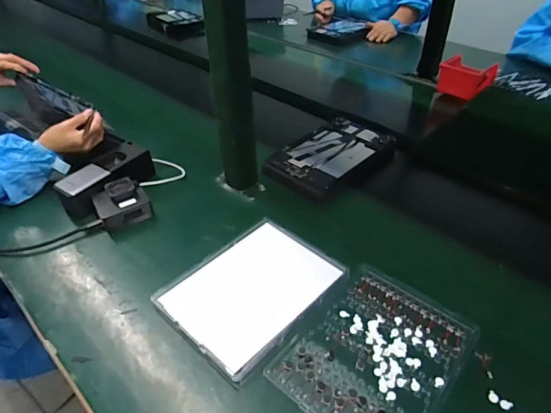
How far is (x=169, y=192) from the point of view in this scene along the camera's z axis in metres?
0.702

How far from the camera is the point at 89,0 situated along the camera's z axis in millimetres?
2299

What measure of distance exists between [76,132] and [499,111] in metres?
1.071

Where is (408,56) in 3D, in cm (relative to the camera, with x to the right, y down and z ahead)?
(50.9, -57.1, 146.7)

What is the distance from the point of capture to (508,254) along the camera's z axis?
105.1 cm

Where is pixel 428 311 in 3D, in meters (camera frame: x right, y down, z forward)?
(0.196, 0.134, 0.489)

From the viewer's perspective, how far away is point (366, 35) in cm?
139.9

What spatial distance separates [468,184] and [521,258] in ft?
0.943

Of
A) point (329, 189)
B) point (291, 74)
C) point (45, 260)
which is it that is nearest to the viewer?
point (45, 260)

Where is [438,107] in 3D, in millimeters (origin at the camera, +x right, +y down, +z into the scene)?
(461, -278, 1079)

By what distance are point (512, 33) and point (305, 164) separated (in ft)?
3.206

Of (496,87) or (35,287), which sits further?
(496,87)

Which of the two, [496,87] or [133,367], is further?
[496,87]

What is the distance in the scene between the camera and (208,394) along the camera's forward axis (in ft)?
1.445

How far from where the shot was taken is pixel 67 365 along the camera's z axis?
0.462 m

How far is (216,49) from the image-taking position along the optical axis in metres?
0.556

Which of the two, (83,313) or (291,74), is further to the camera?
(291,74)

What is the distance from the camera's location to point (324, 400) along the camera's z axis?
41.4 centimetres

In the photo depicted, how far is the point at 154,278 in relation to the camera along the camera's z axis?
560 mm

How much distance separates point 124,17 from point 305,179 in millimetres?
2218

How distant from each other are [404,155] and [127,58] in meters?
1.917

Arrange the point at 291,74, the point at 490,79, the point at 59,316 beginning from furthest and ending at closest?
the point at 291,74 > the point at 490,79 > the point at 59,316

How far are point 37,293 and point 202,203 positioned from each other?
26.8 centimetres
